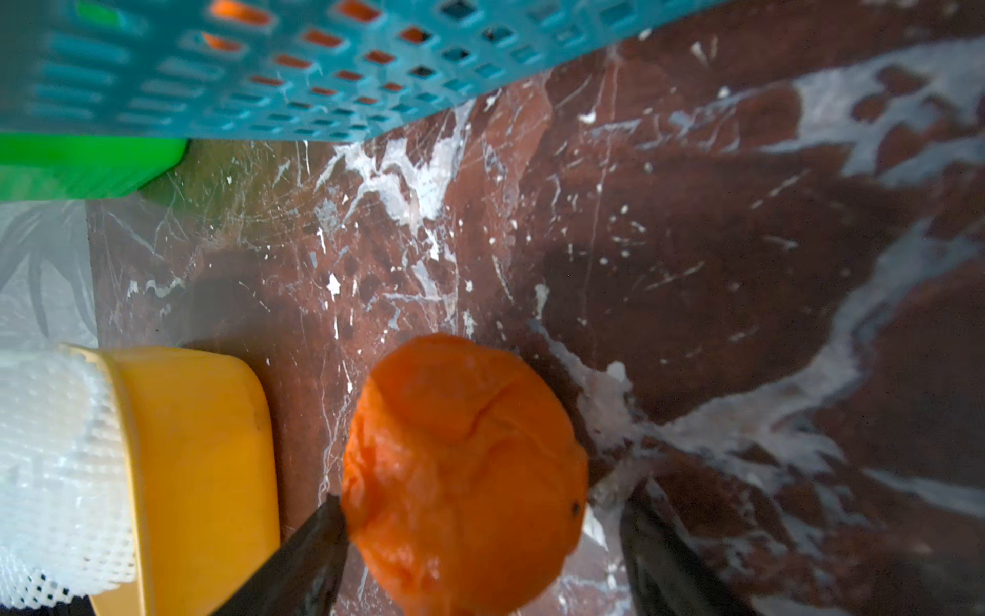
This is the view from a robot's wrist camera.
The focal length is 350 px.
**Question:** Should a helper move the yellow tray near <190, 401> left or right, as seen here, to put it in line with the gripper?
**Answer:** Right

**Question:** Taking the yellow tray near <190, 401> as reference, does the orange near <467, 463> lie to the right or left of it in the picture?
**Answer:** Right

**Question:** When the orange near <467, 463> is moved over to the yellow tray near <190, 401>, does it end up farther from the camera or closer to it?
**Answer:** Farther

